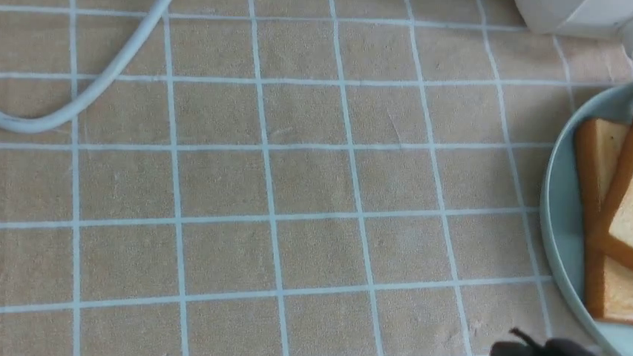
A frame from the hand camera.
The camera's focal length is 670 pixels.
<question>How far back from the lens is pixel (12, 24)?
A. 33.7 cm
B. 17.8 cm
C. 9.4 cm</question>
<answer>A. 33.7 cm</answer>
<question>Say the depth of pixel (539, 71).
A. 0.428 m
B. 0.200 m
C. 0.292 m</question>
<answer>A. 0.428 m</answer>
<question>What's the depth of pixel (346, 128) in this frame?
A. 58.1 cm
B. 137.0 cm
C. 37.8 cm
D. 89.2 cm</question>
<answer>C. 37.8 cm</answer>
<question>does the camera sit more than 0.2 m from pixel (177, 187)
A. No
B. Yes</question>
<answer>B. Yes</answer>
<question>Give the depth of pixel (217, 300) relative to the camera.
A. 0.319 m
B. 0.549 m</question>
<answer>A. 0.319 m</answer>
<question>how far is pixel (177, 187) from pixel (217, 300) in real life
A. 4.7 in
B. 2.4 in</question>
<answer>B. 2.4 in</answer>
